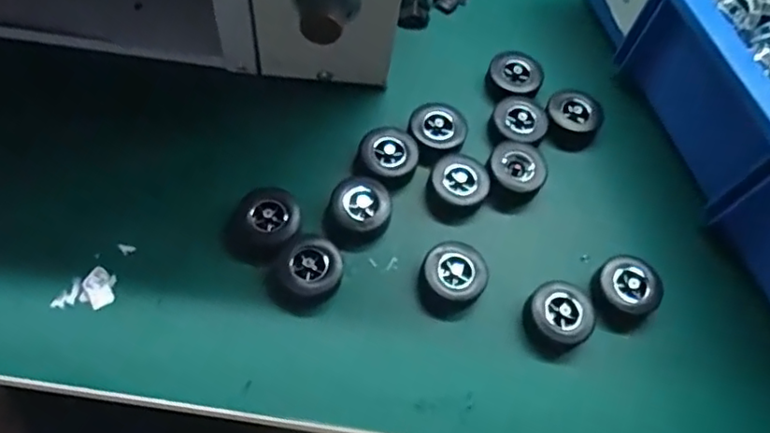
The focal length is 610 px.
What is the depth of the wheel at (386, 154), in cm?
38.1
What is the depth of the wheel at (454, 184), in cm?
38.4
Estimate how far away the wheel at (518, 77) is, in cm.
42.2
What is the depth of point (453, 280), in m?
0.343
